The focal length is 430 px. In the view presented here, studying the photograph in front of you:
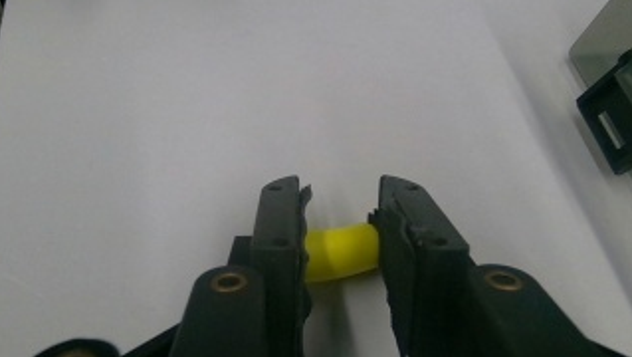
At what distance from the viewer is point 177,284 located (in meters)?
0.10

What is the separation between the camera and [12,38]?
137mm

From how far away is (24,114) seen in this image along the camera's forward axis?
0.12m

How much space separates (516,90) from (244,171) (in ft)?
0.31

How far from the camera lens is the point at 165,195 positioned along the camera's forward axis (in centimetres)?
11.6

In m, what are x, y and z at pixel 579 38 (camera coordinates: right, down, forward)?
(0.089, -0.047, 0.149)

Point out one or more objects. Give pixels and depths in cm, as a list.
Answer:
- small yellow cylinder [339,252]: 8.6 cm

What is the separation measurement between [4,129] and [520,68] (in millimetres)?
166

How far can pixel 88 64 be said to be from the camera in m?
0.13

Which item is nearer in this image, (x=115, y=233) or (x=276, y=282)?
(x=276, y=282)

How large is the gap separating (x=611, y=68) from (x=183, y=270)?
0.462 feet

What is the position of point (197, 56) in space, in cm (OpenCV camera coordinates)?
(-3.9, -4.0, 14.0)

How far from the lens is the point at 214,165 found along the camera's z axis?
0.399 ft

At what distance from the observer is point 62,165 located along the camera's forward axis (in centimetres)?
11.7

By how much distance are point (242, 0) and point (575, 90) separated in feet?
0.40

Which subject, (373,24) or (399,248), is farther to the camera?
(373,24)

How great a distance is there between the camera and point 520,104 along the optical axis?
0.475 feet

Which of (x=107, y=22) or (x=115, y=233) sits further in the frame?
(x=107, y=22)
